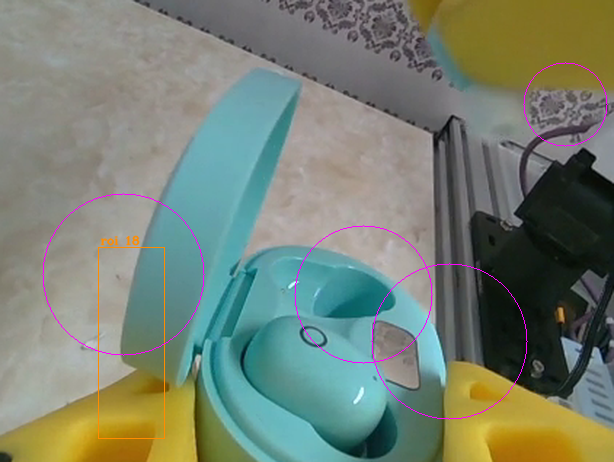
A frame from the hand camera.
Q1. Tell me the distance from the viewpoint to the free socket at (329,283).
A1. 0.114 m.

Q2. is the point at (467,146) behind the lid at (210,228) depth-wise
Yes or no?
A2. Yes.

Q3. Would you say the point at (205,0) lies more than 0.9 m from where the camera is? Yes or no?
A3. No.

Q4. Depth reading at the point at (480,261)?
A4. 0.514 m.

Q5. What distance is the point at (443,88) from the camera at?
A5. 0.726 m.

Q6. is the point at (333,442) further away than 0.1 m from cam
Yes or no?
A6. No.

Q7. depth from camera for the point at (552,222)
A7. 0.424 m.

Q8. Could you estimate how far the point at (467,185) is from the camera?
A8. 0.626 m.

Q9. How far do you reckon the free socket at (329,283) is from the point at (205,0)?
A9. 0.683 m.

